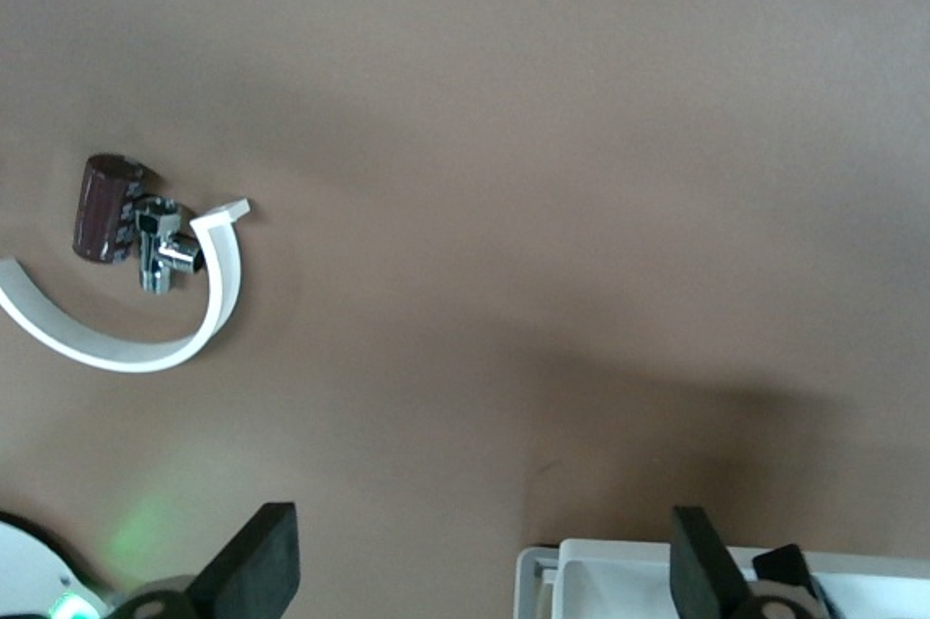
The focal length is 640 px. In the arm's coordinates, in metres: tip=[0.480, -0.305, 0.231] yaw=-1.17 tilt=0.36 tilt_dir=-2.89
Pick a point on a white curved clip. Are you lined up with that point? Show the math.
White curved clip: pixel (18, 294)
Going straight down, the gripper lands at: (526, 234)
Error right in the image ≈ -0.328 m
Error up in the image ≈ -0.039 m
Image right, in the arm's axes = (cos(yaw), sin(yaw)) = (cos(-1.17), sin(-1.17)) = (0.390, -0.921)
Image up, in the arm's axes = (-sin(yaw), cos(yaw)) = (0.921, 0.390)
Move = error right × image right + error up × image up = -0.328 × (0.390, -0.921) + (-0.039) × (0.921, 0.390) = (-0.164, 0.287) m
New position = tip + move = (0.480, -0.305) + (-0.164, 0.287) = (0.316, -0.018) m
Distance to move = √((-0.164)² + 0.287²) = 0.331 m
Lined up (within 0.02 m)? 0.331 ≥ 0.02, so no
